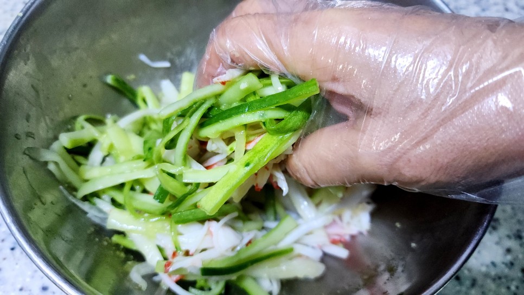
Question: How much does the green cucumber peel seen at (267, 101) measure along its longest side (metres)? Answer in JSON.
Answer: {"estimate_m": 0.063}

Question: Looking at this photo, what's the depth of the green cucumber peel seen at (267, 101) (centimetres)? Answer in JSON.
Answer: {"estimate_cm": 28.2}

